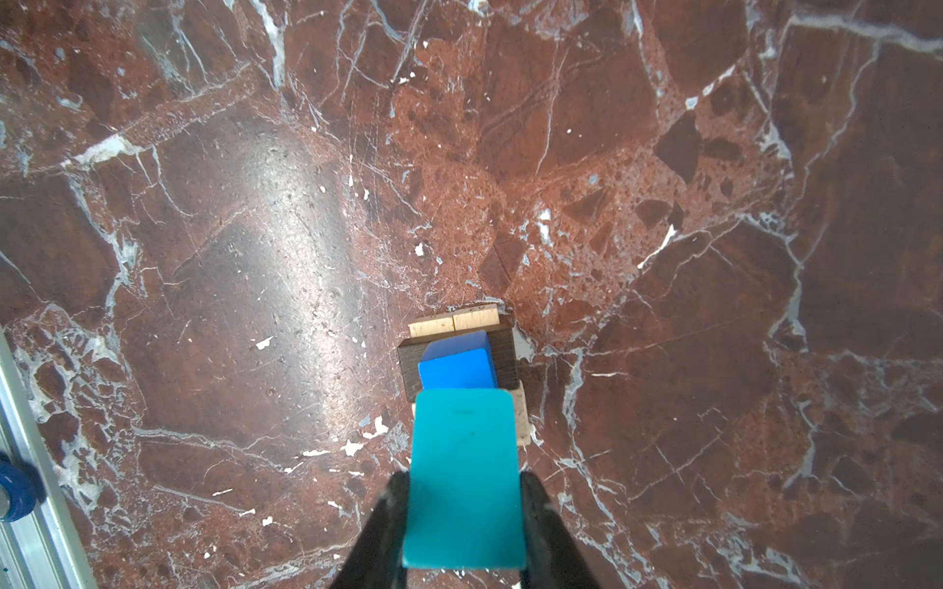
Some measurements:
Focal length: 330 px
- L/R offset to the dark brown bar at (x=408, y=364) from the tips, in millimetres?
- From here, 25 millimetres left.
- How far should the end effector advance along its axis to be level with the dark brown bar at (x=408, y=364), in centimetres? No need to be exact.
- It's 8 centimetres.
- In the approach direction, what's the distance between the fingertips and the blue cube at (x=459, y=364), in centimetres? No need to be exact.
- About 5 centimetres along the axis.
